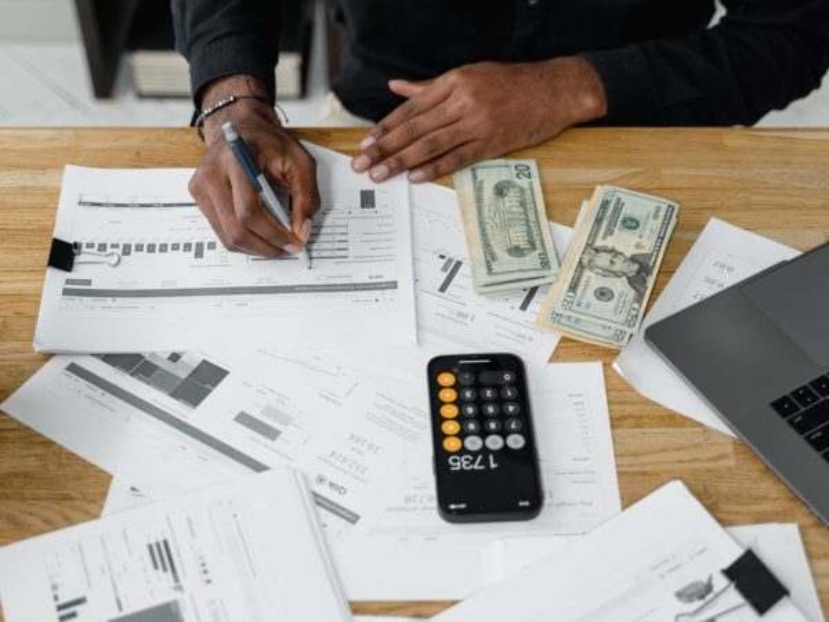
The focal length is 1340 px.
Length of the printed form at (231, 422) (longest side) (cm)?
about 29.4 cm
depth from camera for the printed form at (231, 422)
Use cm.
about 94.2 cm
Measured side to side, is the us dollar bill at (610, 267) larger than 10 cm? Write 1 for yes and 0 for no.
0
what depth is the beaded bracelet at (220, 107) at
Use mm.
about 1118 mm
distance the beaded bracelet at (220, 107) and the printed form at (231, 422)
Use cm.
about 30.6 cm
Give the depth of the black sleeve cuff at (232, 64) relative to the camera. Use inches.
about 45.0 in
